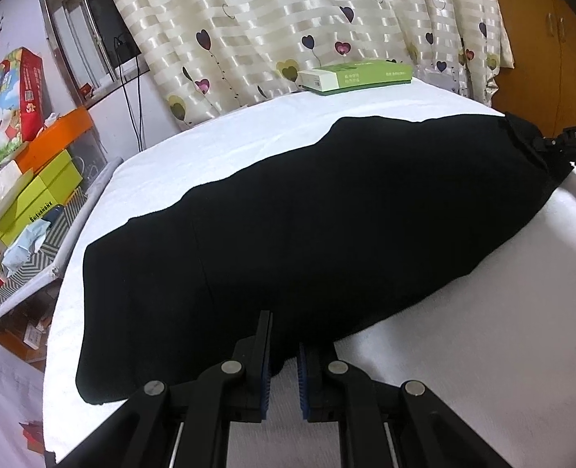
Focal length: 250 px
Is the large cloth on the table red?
No, it's black.
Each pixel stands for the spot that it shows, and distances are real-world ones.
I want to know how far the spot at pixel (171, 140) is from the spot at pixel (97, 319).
roughly 17.4 inches
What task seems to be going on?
A gripper seems to be handling or folding a black cloth on a table.
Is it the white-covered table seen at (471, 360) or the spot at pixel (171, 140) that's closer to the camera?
the white-covered table seen at (471, 360)
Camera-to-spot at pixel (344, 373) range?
roughly 2.8 inches
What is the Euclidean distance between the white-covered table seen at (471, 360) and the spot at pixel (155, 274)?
roughly 8.0 inches
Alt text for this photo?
A black cloth lies across a white surface beneath dark gripper jaws, with a green box near a patterned curtain.
